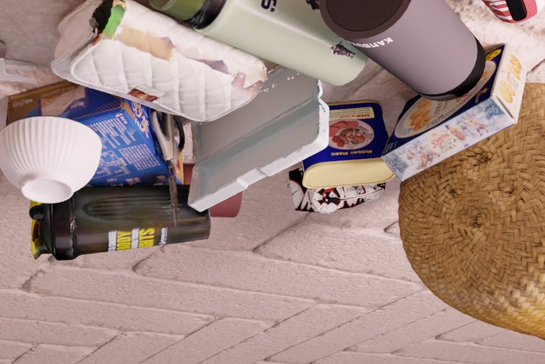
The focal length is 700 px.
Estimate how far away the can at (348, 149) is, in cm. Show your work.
Opposite edges: (302, 175), (394, 174)
Real size ≈ 11.6 cm
Apparent size = √((394 - 302)² + (175 - 174)²) = 92 px
Depth = focal length · real size / apparent size = 700 · 11.6 / 92 = 88.3 cm
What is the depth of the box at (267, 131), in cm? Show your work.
Opposite edges: (190, 178), (329, 108)
Real size ≈ 17.9 cm
Apparent size = √((329 - 190)² + (178 - 108)²) = 156 px
Depth = focal length · real size / apparent size = 700 · 17.9 / 156 = 80.3 cm
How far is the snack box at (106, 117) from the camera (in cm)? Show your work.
Opposite edges: (6, 114), (169, 162)
Real size ≈ 21.3 cm
Apparent size = √((169 - 6)² + (162 - 114)²) = 170 px
Depth = focal length · real size / apparent size = 700 · 21.3 / 170 = 87.7 cm
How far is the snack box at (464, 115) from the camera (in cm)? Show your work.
Opposite edges: (382, 160), (524, 74)
Real size ≈ 18.8 cm
Apparent size = √((524 - 382)² + (160 - 74)²) = 166 px
Depth = focal length · real size / apparent size = 700 · 18.8 / 166 = 79.3 cm
